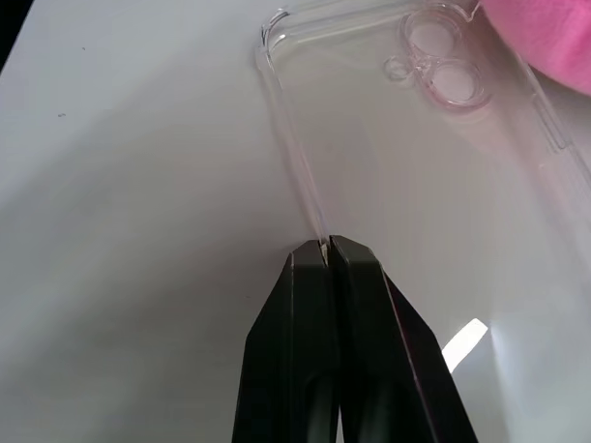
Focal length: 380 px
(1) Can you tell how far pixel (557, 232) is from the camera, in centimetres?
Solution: 11.3 centimetres
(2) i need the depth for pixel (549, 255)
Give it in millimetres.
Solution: 111 millimetres
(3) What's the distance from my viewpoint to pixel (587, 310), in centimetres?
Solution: 10.9 centimetres
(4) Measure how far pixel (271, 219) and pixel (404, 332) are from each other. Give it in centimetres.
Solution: 4.9 centimetres
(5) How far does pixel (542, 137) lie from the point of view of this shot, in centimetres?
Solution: 11.9 centimetres
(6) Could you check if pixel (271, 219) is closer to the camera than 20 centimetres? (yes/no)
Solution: yes
